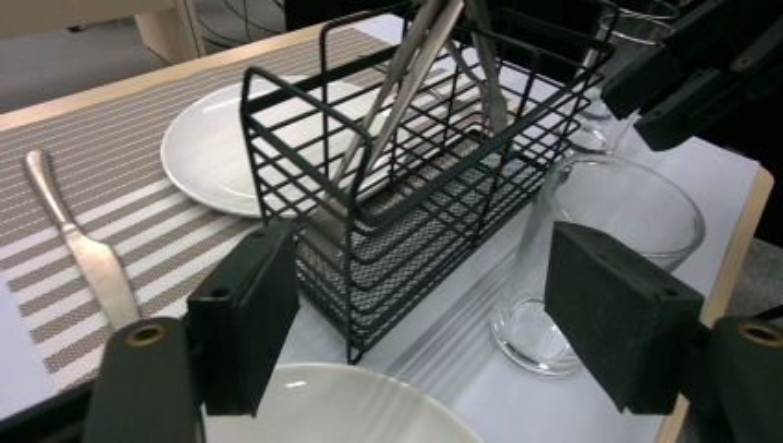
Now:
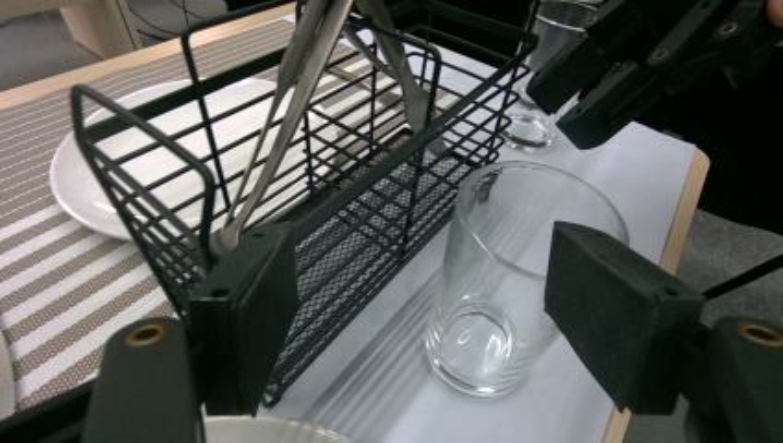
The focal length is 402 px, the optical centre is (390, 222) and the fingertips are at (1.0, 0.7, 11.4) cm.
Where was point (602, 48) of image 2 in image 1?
[677, 59]
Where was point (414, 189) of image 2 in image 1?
[497, 176]
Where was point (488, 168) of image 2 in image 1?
[566, 162]
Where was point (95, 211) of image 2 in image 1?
[199, 185]
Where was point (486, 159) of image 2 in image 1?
[551, 161]
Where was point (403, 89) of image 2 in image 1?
[487, 88]
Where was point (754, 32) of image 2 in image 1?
out of view
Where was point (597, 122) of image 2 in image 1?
[675, 124]
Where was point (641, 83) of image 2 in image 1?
[722, 89]
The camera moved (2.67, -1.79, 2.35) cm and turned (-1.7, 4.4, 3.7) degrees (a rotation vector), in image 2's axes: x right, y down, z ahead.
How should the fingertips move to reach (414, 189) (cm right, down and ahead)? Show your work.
Same point in image 1: (497, 176)
Lens distortion: small
With the camera's turn undone = (497, 176) rotated by (1.7, -4.4, -3.7) degrees = (461, 159)
Parallax in x = 461 - 414 = 47 px
Pixels from centre = 461 - 390 = 71 px
Depth = (focal length * move right - pixels from centre * move ahead) / parallax = (402 * 2.67 - 71 * 2.35) / 47 = (1073.34 - 166.85) / 47 = 906.49 / 47 = 19.3 cm
Right of the camera = (x - centre x) * depth / focal length = (414 - 390) * 19.3 / 402 = 1.2 cm
Down from the camera = (y - centre y) * depth / focal length = (189 - 222) * 19.3 / 402 = -1.6 cm
Offset = (right, down, depth) - fingertips = (1.2, -1.6, 19.3) - (1.0, 0.7, 11.4) = (0.2, -2.3, 7.9) cm
If I closed now, would that point be between the fingertips? no
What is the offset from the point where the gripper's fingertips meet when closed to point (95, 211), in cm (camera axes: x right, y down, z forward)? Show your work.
Same point in image 1: (199, 185)
Lens distortion: small
With the camera's turn undone = (199, 185) rotated by (1.7, -4.4, -3.7) degrees = (157, 185)
Parallax in x = 157 - 95 = 62 px
Pixels from centre = 157 - 390 = -233 px
Depth = (focal length * move right - pixels from centre * move ahead) / parallax = (402 * 2.67 - (-233) * 2.35) / 62 = (1073.34 - (-547.55)) / 62 = 1620.89 / 62 = 26.1 cm
Right of the camera ≈ -19.4 cm
Down from the camera ≈ -0.8 cm
Offset = (right, down, depth) - fingertips = (-19.4, -0.8, 26.1) - (1.0, 0.7, 11.4) = (-20.4, -1.5, 14.7) cm
If I closed now, would that point be between the fingertips? no
